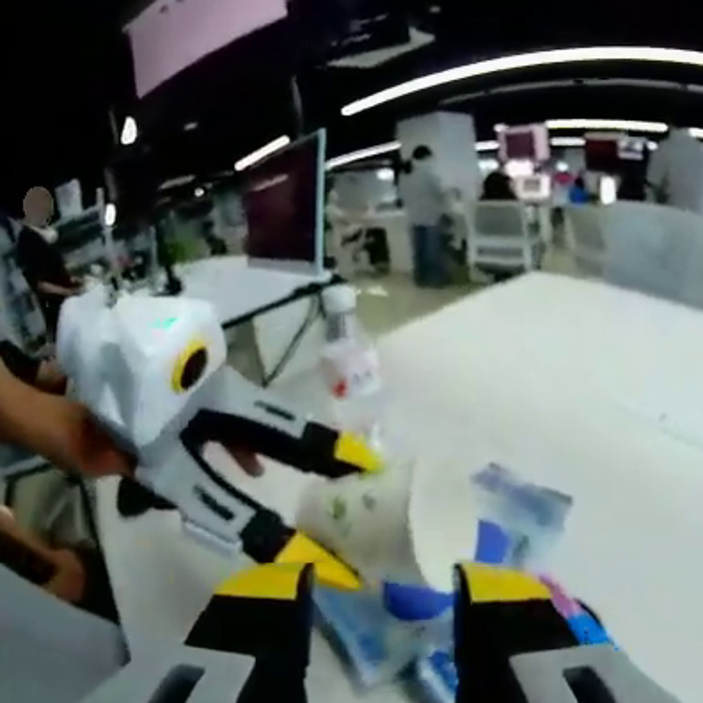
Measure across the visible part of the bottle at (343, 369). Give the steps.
True span ≈ 5.6 cm
Endpoints: (324, 373), (376, 364)
Span in the image = √((376 - 324)² + (373 - 364)²) = 53 px
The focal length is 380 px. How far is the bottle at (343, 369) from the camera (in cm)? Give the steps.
Distance = focal length × true span / span in the image = 380 × 5.6 / 53 = 40.2 cm
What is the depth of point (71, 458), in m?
0.164
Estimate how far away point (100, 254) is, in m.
3.322
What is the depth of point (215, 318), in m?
0.168
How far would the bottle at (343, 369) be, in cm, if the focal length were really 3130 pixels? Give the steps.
Distance = focal length × true span / span in the image = 3130 × 5.6 / 53 = 330.7 cm
